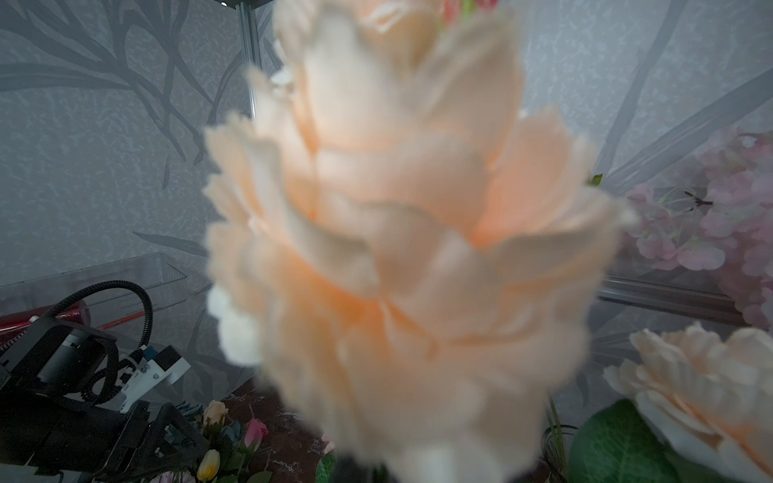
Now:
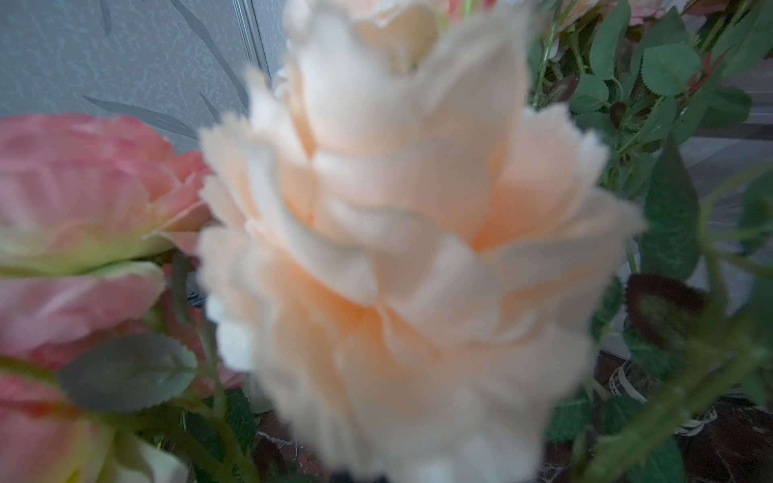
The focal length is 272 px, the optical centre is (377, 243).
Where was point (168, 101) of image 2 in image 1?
[195, 231]
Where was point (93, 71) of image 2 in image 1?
[146, 213]
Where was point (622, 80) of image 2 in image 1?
hidden
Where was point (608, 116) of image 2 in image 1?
hidden
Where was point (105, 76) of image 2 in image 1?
[153, 216]
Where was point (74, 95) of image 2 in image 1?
[127, 231]
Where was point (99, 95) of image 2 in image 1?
[145, 230]
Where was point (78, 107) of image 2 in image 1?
[126, 240]
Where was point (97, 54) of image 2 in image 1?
[152, 202]
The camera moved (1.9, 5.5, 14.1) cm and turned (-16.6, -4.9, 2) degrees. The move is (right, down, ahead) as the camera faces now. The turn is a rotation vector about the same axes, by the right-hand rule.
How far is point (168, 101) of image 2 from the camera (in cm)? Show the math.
Match in image 1: (195, 231)
Lens distortion: small, but non-square pixels can throw off triangulation
Estimated depth ≈ 55.9 cm
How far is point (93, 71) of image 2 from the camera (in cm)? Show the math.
Match in image 1: (146, 213)
Lens distortion: small, but non-square pixels can throw off triangulation
Estimated depth ≈ 46.6 cm
